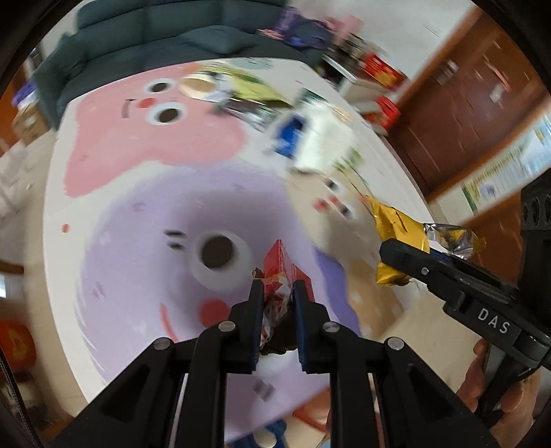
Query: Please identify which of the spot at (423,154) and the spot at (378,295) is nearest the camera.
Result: The spot at (378,295)
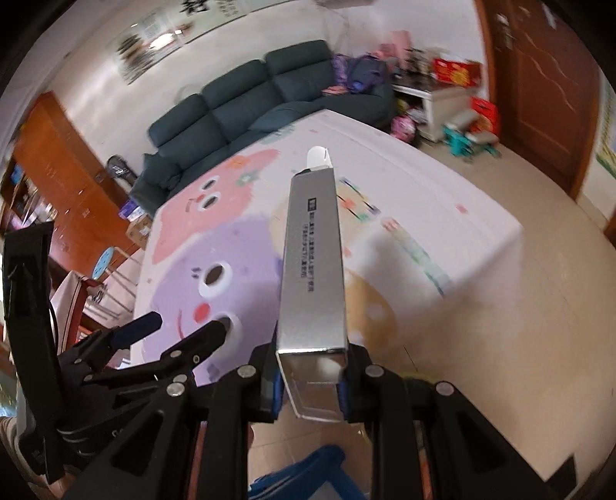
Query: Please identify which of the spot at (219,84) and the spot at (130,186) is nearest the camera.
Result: The spot at (219,84)
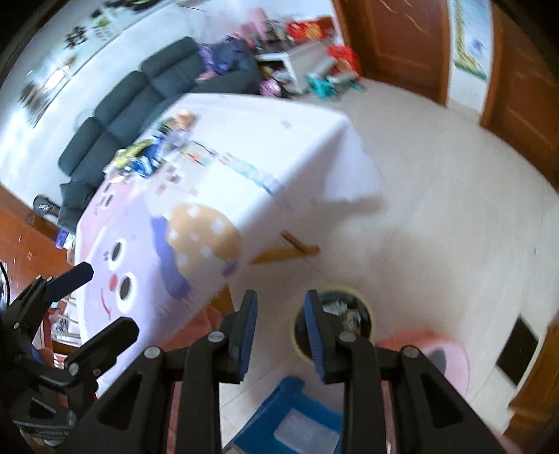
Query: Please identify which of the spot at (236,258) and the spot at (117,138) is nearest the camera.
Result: The spot at (236,258)
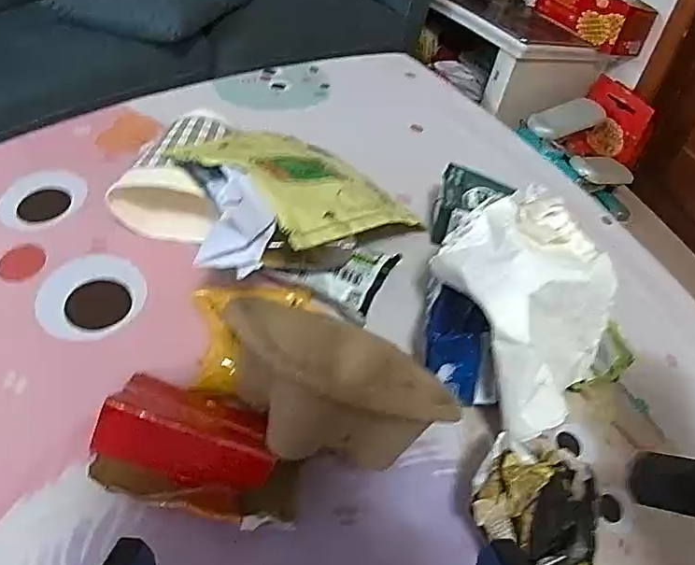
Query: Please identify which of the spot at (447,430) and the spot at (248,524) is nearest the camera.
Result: The spot at (248,524)
